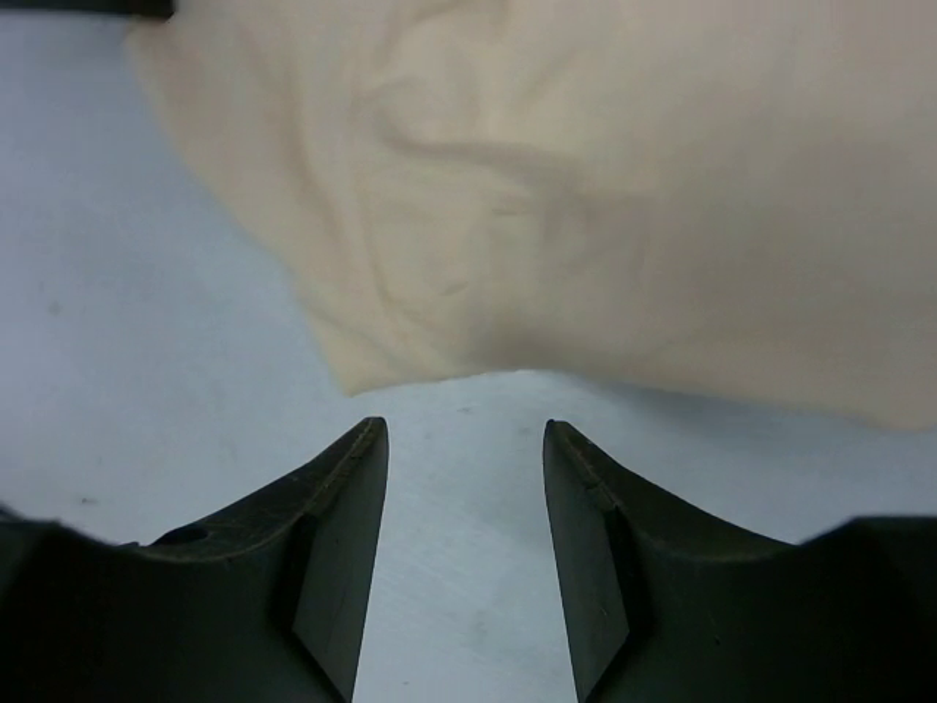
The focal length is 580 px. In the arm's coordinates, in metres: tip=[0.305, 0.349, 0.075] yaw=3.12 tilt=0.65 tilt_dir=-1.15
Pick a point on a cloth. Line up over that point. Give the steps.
Cloth: at (665, 194)
Going straight down, the gripper lands at: (515, 349)
Error right in the image ≈ 0.047 m
Error up in the image ≈ 0.056 m
Image right, in the arm's axes = (cos(yaw), sin(yaw)) = (cos(3.12), sin(3.12)) = (-1.000, 0.022)
Image up, in the arm's axes = (-sin(yaw), cos(yaw)) = (-0.022, -1.000)
Move = error right × image right + error up × image up = 0.047 × (-1.000, 0.022) + 0.056 × (-0.022, -1.000) = (-0.048, -0.055) m
Goal = tip + move = (0.305, 0.349) + (-0.048, -0.055) = (0.257, 0.294) m
Length of the move = √((-0.048)² + (-0.055)²) = 0.073 m
Lined up already (within 0.02 m)? 0.073 ≥ 0.02, so no
